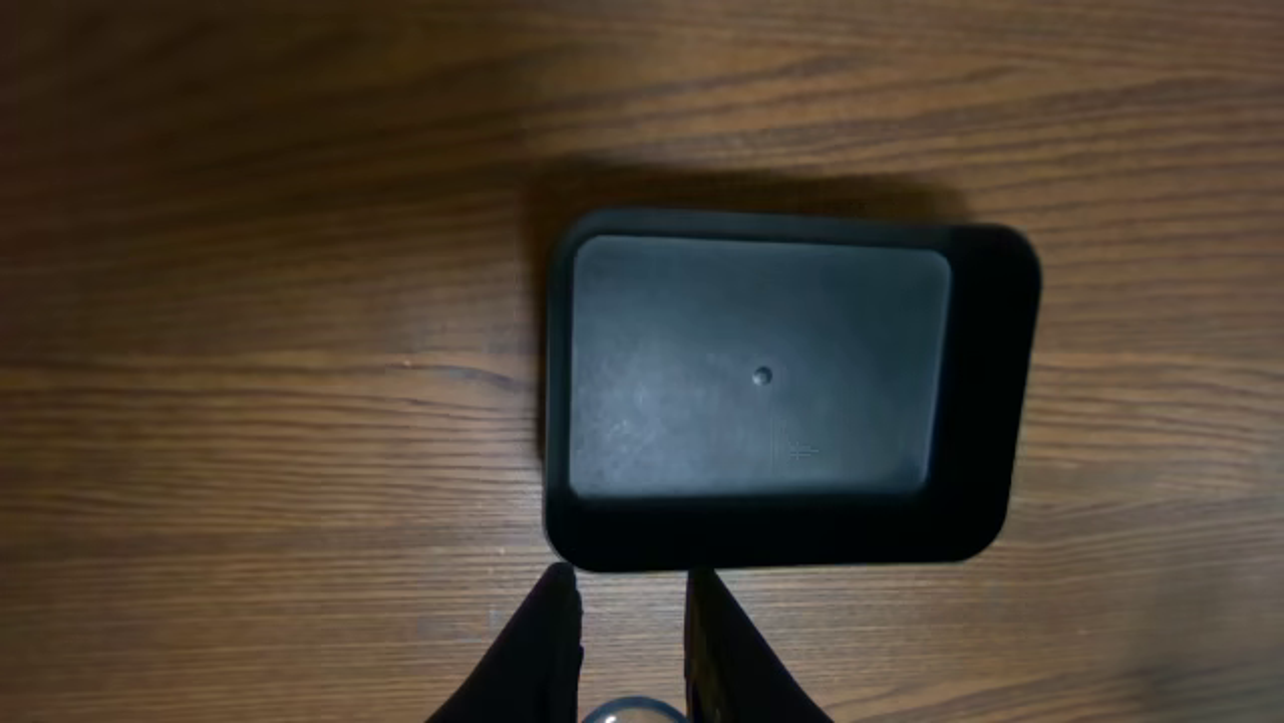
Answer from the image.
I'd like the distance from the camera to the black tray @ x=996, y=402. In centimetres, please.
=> I'd say 25.9 cm.
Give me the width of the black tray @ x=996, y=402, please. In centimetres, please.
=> Looks like 18.6 cm.
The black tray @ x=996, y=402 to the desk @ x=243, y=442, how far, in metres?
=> roughly 0.300 m
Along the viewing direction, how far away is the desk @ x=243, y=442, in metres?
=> That's 0.256 m.
